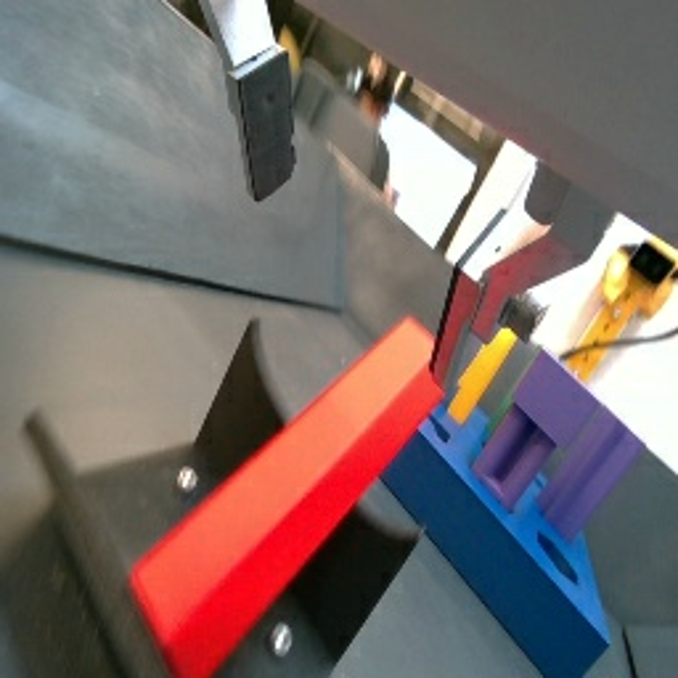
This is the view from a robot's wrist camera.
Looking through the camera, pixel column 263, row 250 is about forty-nine centimetres away.
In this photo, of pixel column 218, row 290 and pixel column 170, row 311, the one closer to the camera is pixel column 170, row 311.
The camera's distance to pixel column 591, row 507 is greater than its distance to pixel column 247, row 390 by sixteen centimetres.
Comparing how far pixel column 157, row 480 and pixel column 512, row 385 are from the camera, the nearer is pixel column 157, row 480.
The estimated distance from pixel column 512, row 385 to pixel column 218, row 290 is thirty-nine centimetres.
